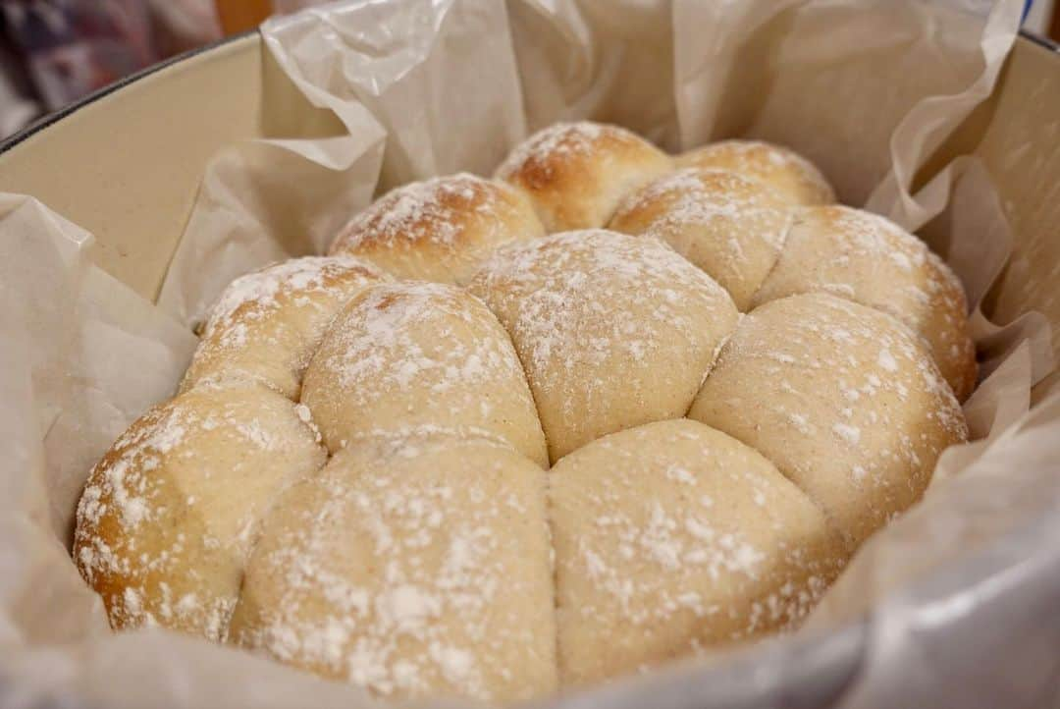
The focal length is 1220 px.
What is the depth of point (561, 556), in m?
0.259
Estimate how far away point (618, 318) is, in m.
0.292
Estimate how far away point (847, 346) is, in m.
0.290
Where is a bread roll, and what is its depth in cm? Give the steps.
Position in the image: (409, 573)
Endpoints: (247, 573), (549, 571)
Size in pixels = √((549 - 247)² + (573 - 571)²) = 302 px
Actual size ≈ 6.3 cm
Distance from the camera = focal length · actual size / size in pixels = 1220 · 6.3 / 302 = 25.5 cm
